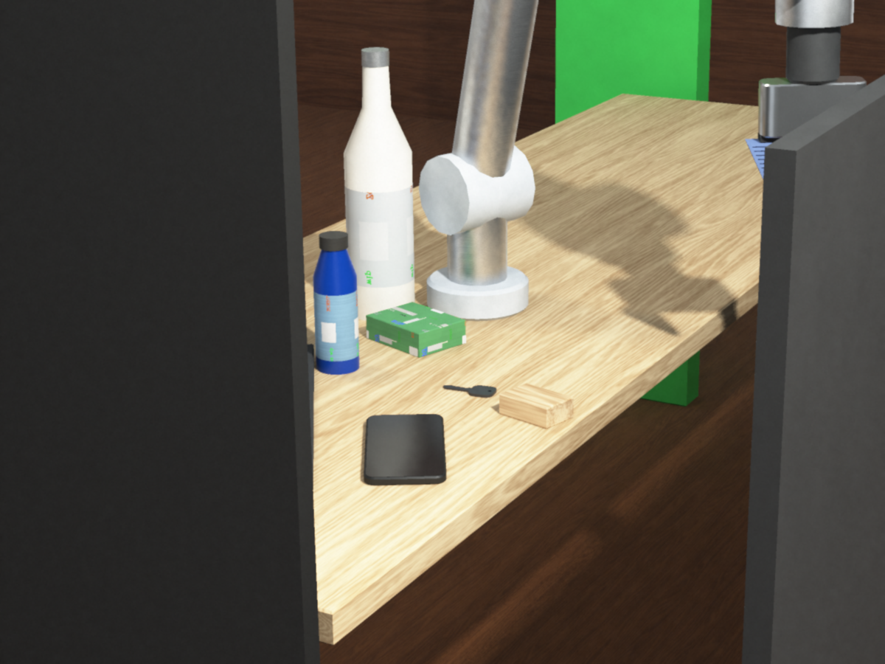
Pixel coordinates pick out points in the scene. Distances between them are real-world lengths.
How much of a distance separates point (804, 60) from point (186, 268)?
0.631 meters

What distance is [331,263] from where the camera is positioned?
1.859 meters

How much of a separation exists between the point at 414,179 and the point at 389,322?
3171mm

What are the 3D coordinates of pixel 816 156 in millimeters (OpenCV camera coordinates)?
(232, -109, 1130)

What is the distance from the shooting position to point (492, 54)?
6.374 ft

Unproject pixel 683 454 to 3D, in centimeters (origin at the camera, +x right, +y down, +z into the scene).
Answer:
(42.6, 21.7, 321.7)

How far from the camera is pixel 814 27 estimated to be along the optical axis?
159.8 centimetres

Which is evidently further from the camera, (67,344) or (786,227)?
(67,344)

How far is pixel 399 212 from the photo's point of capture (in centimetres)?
202.0

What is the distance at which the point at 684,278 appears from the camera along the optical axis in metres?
2.190

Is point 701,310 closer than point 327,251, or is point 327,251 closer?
point 327,251

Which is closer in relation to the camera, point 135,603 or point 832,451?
point 832,451

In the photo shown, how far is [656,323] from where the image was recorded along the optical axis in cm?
203.3

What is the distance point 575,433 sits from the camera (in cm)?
175.9

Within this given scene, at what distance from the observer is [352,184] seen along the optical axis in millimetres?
2013

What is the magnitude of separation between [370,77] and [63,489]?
72.5 cm

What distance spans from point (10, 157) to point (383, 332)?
688mm
